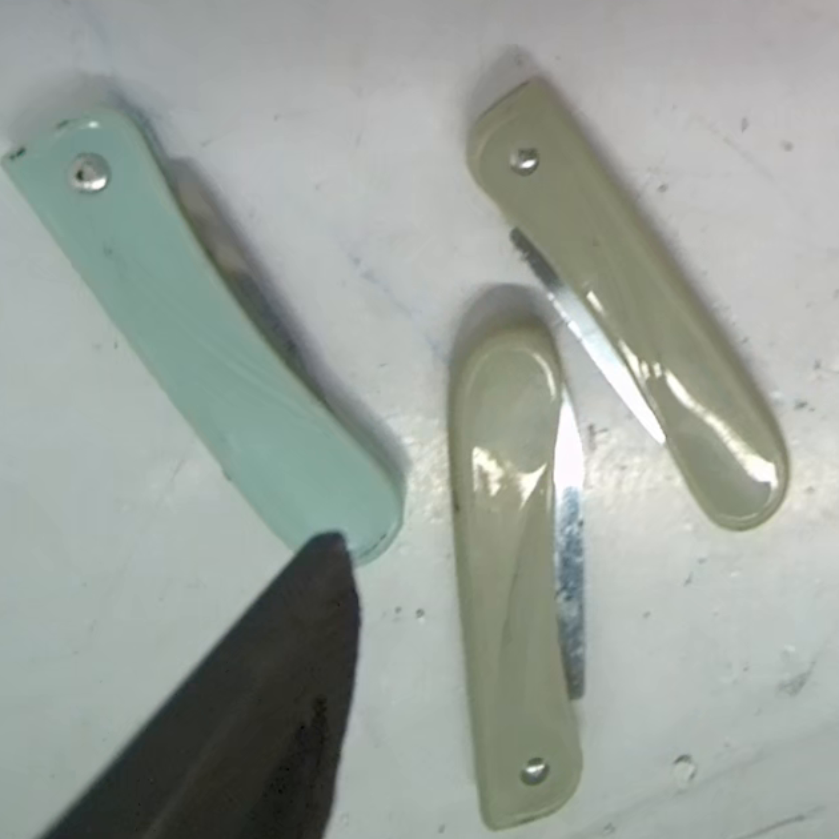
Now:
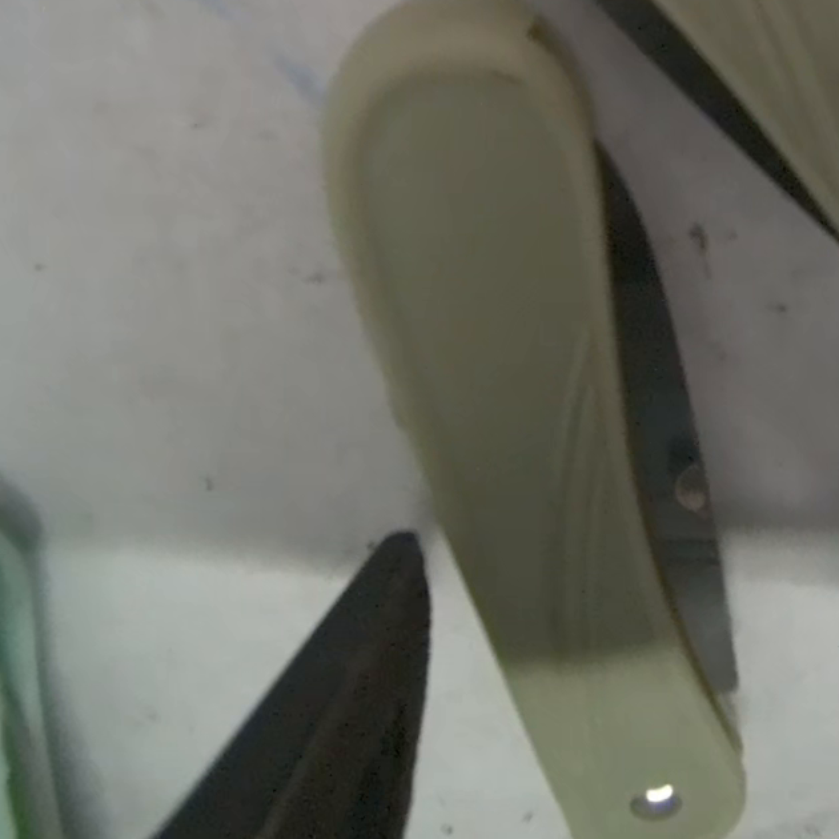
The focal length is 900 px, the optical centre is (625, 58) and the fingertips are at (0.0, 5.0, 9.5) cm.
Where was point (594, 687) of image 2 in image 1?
[511, 687]
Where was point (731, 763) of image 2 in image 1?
[575, 751]
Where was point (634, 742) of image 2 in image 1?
[529, 728]
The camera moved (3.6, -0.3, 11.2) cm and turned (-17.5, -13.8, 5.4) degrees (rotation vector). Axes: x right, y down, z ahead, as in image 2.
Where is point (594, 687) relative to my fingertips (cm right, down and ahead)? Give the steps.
Match in image 1: (511, 687)
Lens distortion: small
With the camera's turn undone = (511, 687) rotated by (17.5, 13.8, -5.4) degrees = (771, 340)
Parallax in y = 340 - 687 = -347 px
Pixels from centre = 340 - 58 = 282 px
Depth = (focal length * move down - pixels from centre * move ahead) / parallax = (900 * (-0.3) - 282 * 11.2) / (-347) = (-270 - 3158.4) / (-347) = -3428.4 / (-347) = 9.9 cm
Right of the camera: about -0.4 cm
Down from the camera: about 6.5 cm
From the fingertips = (right, down, depth) - fingertips = (-0.4, 6.5, 9.9) - (0.0, 5.0, 9.5) = (-0.4, 1.5, 0.4) cm
Would closing now pinch that exact spot? maybe
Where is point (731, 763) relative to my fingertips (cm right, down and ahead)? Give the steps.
Match in image 1: (575, 751)
Lens distortion: small
With the camera's turn undone = (575, 751) rotated by (17.5, 13.8, -5.4) degrees = (831, 388)
Parallax in y = 388 - 763 = -375 px
Pixels from centre = 388 - 58 = 330 px
Depth = (focal length * move down - pixels from centre * move ahead) / parallax = (900 * (-0.3) - 330 * 11.2) / (-375) = (-270 - 3696) / (-375) = -3966 / (-375) = 10.6 cm
Right of the camera: about 1.2 cm
Down from the camera: about 7.8 cm
From the fingertips = (right, down, depth) - fingertips = (1.2, 7.8, 10.6) - (0.0, 5.0, 9.5) = (1.2, 2.8, 1.1) cm
Would closing now pinch that exact spot? no
